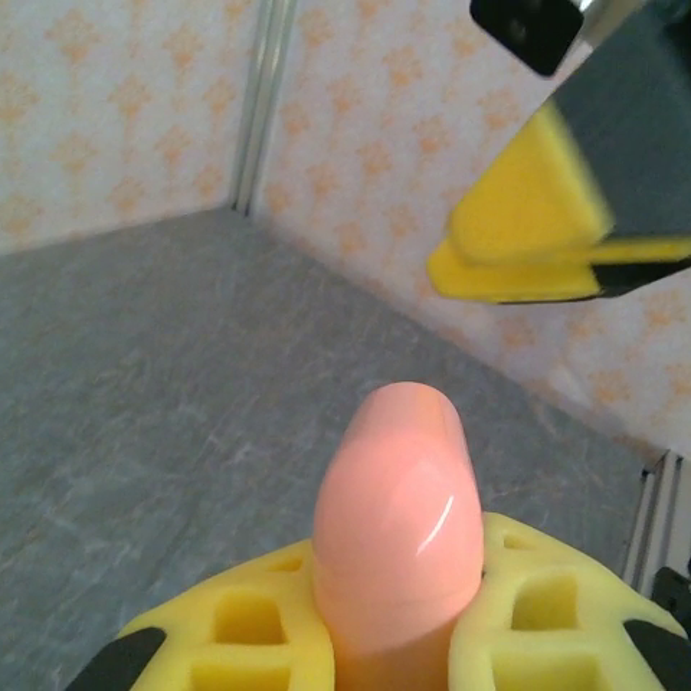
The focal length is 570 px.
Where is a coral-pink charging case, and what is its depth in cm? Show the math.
Pixel: (396, 526)
Edges: (314, 536), (482, 536)
Apparent size = 482 - 314 = 168 px
Physical size ~ 2.0 cm
Distance from the camera = focal length * physical size / apparent size = 570 * 2.0 / 168 = 6.8 cm
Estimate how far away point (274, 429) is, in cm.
53.6
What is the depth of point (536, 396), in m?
0.728
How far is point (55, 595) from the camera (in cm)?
36.0
